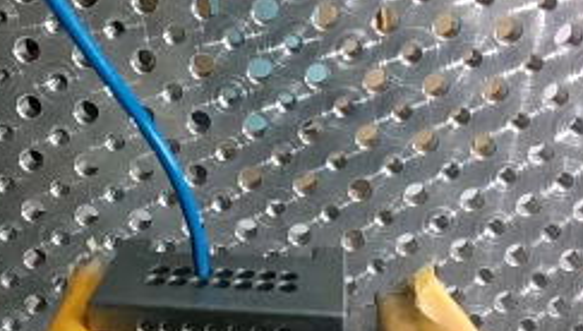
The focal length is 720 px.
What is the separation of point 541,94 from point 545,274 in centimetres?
7.0

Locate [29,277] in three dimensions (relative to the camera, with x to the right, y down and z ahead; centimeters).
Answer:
(-10.2, 4.4, 27.5)

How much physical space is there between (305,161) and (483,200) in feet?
0.217

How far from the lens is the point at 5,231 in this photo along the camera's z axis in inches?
10.64

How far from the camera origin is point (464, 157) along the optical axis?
0.261 metres

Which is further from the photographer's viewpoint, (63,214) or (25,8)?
(63,214)

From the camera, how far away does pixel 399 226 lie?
27.0 cm

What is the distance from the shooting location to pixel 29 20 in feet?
0.795

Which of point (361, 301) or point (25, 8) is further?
point (361, 301)

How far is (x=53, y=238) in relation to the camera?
27.1 centimetres

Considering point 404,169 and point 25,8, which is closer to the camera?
point 25,8

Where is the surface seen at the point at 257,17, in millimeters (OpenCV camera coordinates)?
(-11, -50, 244)

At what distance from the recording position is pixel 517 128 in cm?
25.8

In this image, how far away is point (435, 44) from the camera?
248 mm

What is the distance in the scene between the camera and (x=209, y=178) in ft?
0.862

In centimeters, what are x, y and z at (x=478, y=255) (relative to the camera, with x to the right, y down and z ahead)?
(7.0, 3.4, 27.4)

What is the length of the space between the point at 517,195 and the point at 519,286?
3.8cm

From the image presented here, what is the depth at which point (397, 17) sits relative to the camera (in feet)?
0.806

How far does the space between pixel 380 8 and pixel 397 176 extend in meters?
0.060

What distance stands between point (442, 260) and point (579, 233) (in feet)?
0.162

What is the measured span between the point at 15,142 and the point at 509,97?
6.89 inches
